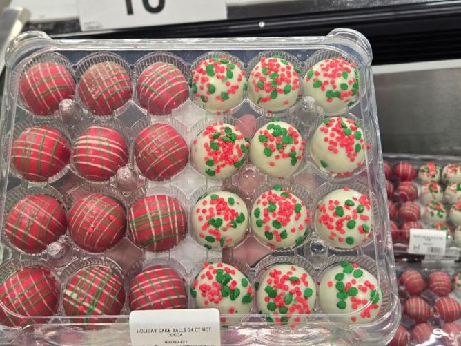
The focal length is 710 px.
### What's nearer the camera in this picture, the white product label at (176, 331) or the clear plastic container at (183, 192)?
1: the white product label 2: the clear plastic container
1

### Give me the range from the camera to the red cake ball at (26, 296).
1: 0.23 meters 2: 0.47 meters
2

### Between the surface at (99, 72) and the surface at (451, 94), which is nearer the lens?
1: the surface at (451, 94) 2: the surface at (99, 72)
2

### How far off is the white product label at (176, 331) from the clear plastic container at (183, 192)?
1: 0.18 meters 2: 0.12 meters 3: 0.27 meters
2

